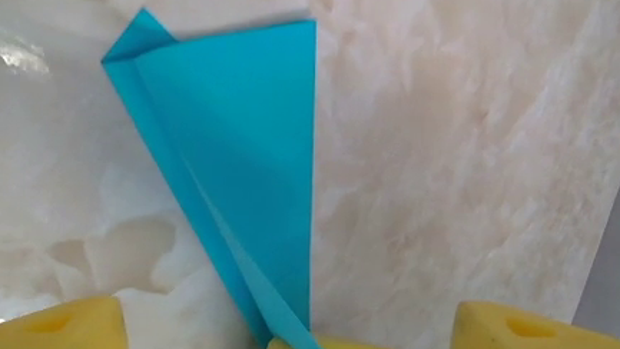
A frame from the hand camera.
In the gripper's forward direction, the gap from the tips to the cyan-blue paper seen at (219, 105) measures 9 cm.
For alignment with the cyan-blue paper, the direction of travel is left.
